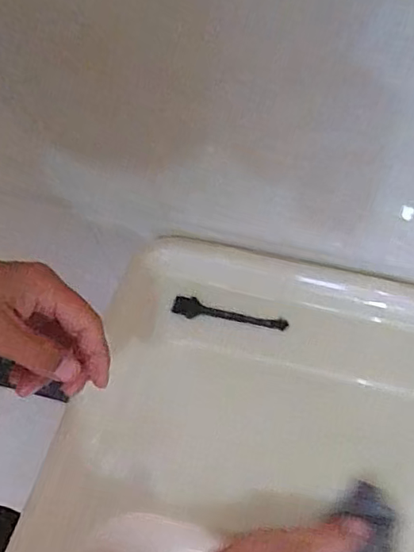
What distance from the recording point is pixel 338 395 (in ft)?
1.52

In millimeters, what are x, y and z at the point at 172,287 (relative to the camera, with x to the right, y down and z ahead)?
(-32, 13, 529)

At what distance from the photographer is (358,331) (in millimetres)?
486

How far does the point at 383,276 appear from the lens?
1.630 feet

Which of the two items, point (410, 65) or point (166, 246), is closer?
point (410, 65)

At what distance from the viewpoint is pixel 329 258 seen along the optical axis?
50.5cm

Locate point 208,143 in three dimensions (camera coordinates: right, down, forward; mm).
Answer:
(3, -100, 446)

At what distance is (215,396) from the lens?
0.48 m

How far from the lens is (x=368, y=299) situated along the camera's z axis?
1.616 ft

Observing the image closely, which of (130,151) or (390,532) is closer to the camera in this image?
(390,532)

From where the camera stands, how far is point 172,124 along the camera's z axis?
0.45m

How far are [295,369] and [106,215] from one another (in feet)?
0.82

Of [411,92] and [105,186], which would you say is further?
[105,186]

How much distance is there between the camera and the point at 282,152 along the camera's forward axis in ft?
1.38

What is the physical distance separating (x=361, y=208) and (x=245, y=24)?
0.16 m

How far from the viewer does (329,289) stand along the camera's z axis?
1.657 feet

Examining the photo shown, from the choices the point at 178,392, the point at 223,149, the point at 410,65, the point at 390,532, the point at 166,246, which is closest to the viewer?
the point at 410,65

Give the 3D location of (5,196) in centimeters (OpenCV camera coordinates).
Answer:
(-20.4, -7.7, 60.4)

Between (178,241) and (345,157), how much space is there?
20.6 centimetres

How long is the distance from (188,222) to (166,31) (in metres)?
0.18

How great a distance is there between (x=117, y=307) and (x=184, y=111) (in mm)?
191

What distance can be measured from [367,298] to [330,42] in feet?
0.76

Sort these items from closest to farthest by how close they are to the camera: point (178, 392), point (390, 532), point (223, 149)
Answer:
point (390, 532) < point (223, 149) < point (178, 392)
